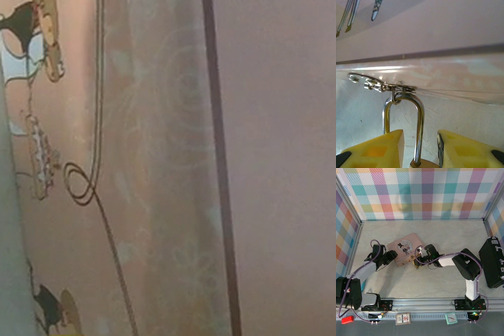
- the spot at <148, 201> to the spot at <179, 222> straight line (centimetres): 0.8
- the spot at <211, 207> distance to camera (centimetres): 7.8
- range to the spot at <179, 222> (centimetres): 8.2
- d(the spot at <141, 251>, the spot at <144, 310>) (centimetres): 1.0
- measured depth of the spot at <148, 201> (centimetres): 8.8
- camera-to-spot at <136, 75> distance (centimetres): 8.5
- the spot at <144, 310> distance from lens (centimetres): 9.5
